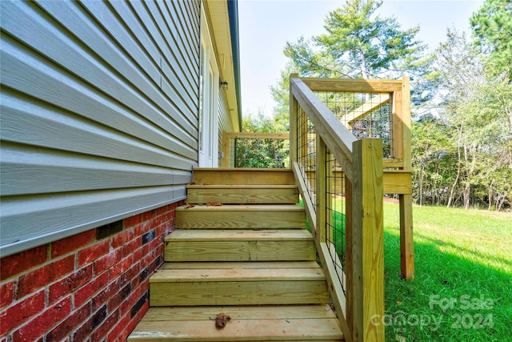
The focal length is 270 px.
Looking at the wooden step @ (238, 287) and pixel (51, 22), what sits nearer the lens is pixel (51, 22).
In this image, the depth of the wooden railing post @ (406, 197) is roughly 9 ft.
As for pixel (324, 211) and pixel (18, 70), the farther away is pixel (324, 211).
The distance between the camera and pixel (8, 149) comes out to 3 ft.
The actual distance between the wooden step @ (238, 287) and the wooden railing post @ (406, 197) is close to 6 ft.
